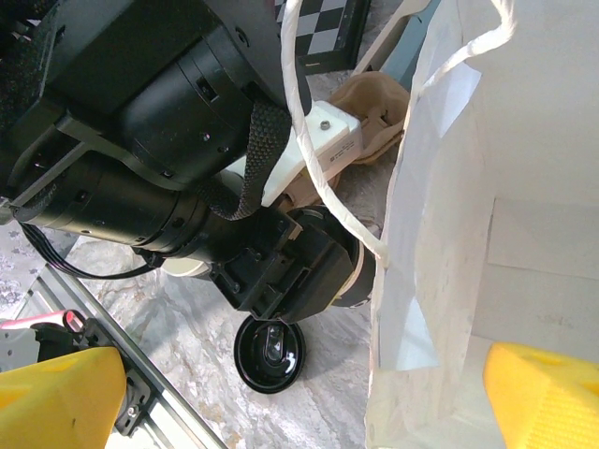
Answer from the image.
From the lens, the spot at x=346, y=260 is about 23.4 cm away.
From the lens, the spot at x=239, y=105 is about 10.9 cm away.
From the lens, the spot at x=326, y=116 is about 21.5 cm away.
From the lens, the spot at x=111, y=65 is about 10.0 cm away.
From the lens, the spot at x=183, y=38 is about 9.7 cm away.
